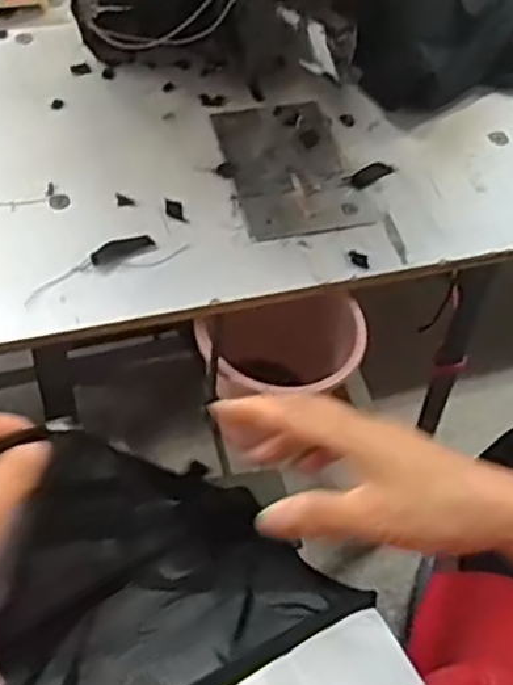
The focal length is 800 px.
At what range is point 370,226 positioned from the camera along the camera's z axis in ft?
1.934

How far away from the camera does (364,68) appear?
2.202 ft

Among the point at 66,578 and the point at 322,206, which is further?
the point at 322,206

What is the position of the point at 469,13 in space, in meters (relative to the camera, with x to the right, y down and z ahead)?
(0.171, -0.265, 0.639)

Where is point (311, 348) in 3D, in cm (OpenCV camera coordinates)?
(7.8, 0.6, 116.5)

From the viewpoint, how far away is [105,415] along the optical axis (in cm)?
116.0

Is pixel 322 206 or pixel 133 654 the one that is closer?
pixel 133 654

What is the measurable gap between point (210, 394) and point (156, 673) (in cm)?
60.0

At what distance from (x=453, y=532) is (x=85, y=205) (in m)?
0.343

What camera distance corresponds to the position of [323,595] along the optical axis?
0.655 m

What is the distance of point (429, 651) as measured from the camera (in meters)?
0.645

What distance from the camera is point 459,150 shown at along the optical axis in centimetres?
65.7

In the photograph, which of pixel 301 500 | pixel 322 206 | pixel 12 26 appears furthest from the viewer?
pixel 12 26

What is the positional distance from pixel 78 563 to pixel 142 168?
292 mm

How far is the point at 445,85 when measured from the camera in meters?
0.648

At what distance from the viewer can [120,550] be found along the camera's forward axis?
0.513 meters

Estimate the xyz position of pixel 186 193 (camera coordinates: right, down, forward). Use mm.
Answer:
(-53, -113, 594)

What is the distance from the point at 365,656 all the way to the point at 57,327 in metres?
0.288

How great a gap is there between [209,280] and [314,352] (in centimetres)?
62.4

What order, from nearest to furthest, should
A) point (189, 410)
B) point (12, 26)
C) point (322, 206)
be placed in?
point (322, 206)
point (12, 26)
point (189, 410)

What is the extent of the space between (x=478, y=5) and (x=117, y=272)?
1.213 ft

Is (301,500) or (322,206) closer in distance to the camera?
(301,500)

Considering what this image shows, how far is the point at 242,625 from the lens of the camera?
1.835 ft
